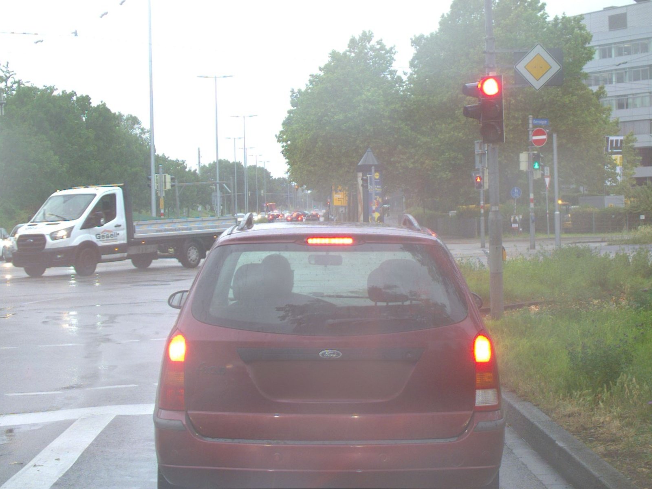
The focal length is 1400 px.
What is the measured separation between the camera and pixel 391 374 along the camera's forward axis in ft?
19.9

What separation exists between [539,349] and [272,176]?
6547 millimetres

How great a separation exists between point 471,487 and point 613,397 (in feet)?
12.4

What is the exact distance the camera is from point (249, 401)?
20.0 feet

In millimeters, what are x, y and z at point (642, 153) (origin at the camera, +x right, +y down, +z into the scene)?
(1616, -461, 7139)

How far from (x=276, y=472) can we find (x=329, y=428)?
298 millimetres

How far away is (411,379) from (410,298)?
1.15 ft

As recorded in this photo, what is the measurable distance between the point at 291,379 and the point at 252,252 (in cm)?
63

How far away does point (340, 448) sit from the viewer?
6.08 metres

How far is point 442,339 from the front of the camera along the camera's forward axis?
608 centimetres

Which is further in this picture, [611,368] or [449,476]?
[611,368]

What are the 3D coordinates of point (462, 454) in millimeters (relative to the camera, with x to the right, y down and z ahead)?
(588, 902, 6036)

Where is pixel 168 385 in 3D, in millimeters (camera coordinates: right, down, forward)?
(-692, 617, 6133)

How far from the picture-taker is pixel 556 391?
33.9 ft

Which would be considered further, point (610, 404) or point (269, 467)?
point (610, 404)

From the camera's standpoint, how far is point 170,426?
20.1 ft

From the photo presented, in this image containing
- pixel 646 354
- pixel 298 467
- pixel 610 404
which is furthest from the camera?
pixel 646 354

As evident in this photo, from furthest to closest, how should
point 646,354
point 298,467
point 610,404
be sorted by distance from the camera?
point 646,354 → point 610,404 → point 298,467

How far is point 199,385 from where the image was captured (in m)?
6.13

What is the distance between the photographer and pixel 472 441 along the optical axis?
6.10 m

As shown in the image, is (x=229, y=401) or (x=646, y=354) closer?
(x=229, y=401)

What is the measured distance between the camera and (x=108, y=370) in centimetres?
615

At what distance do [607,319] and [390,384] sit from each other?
8.50 metres
